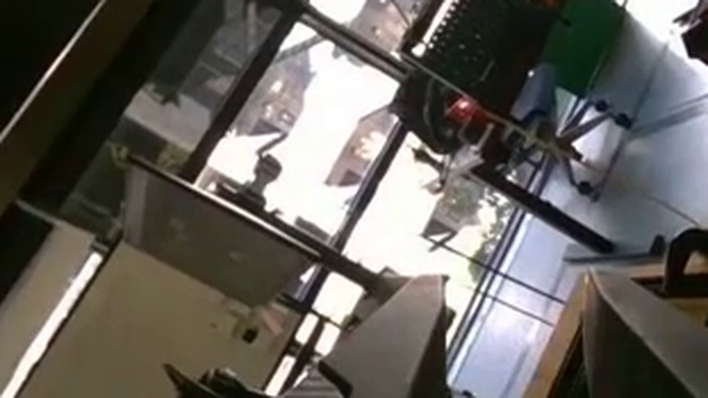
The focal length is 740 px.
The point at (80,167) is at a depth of 139 in.
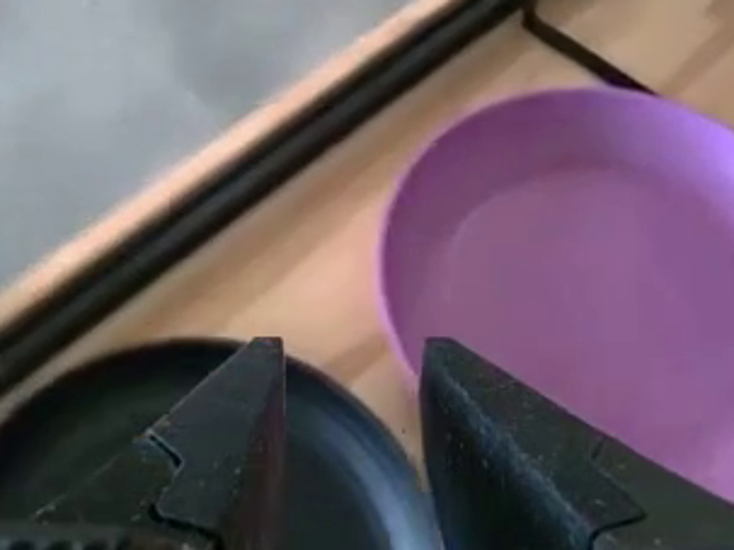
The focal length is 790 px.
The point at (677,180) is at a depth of 15 in.
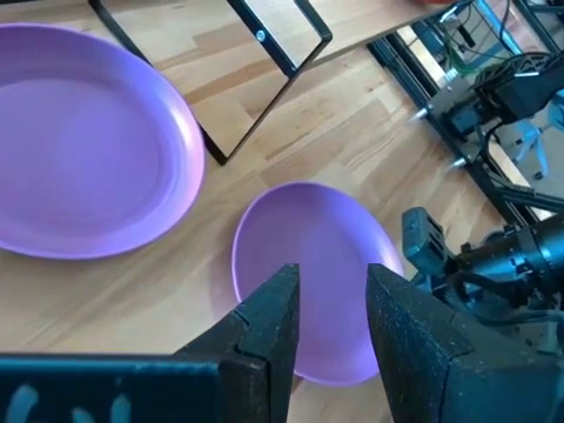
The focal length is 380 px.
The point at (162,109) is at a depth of 14 in.
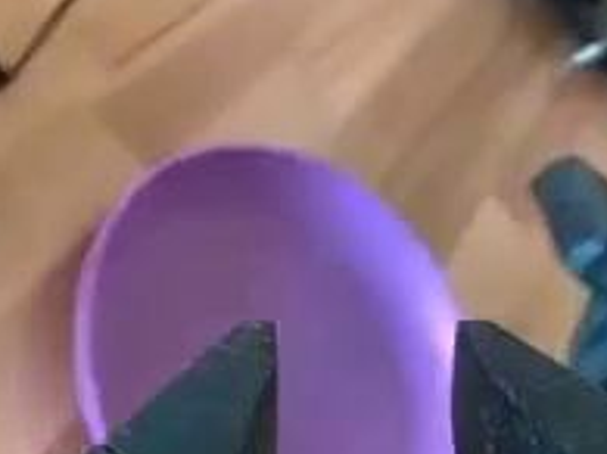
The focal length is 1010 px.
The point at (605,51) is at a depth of 28 in.
